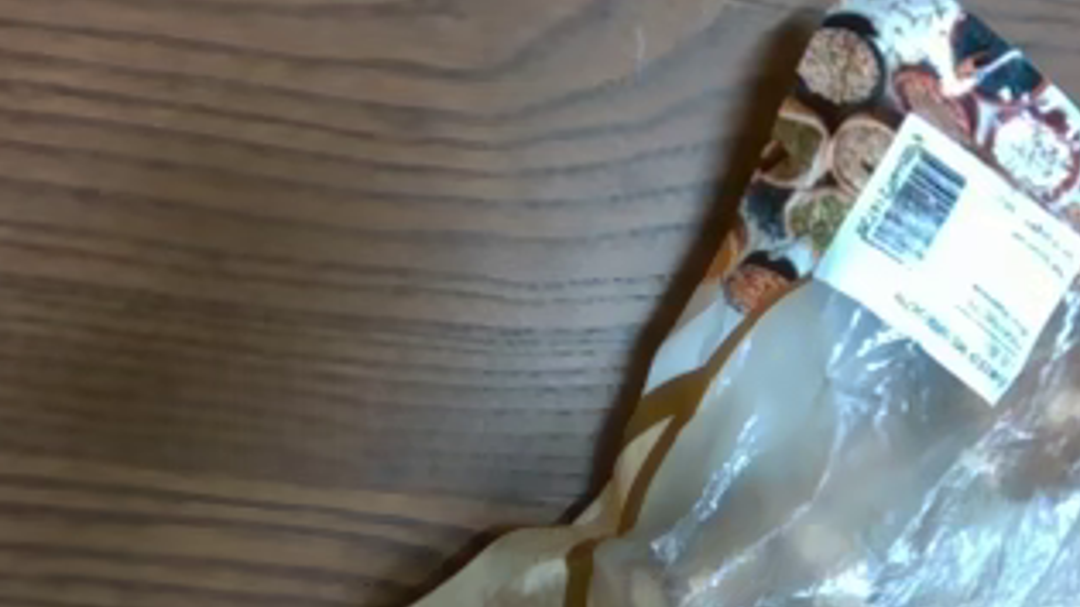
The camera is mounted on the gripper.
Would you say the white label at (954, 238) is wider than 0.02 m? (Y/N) Y
